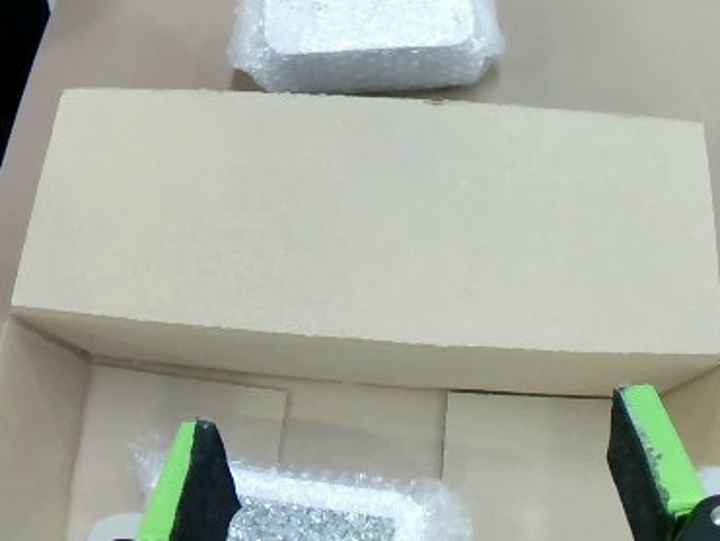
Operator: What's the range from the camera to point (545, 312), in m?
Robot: approx. 0.303 m
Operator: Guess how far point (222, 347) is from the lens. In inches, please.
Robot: approx. 13.6 in
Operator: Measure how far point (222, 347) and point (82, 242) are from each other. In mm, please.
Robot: approx. 86 mm
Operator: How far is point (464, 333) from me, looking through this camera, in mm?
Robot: approx. 303 mm
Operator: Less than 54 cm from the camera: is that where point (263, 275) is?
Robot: yes
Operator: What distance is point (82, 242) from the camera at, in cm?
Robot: approx. 32.4 cm
